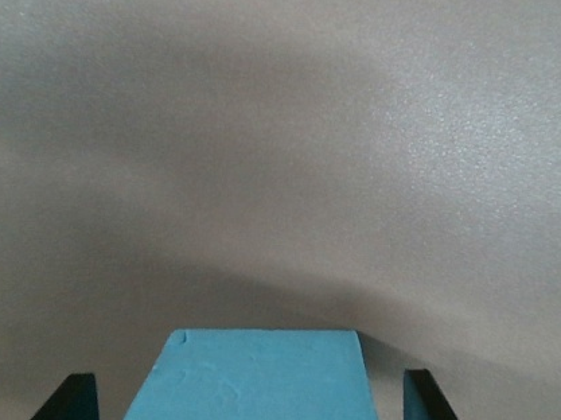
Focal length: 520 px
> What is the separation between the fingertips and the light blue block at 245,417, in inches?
1.7 in.
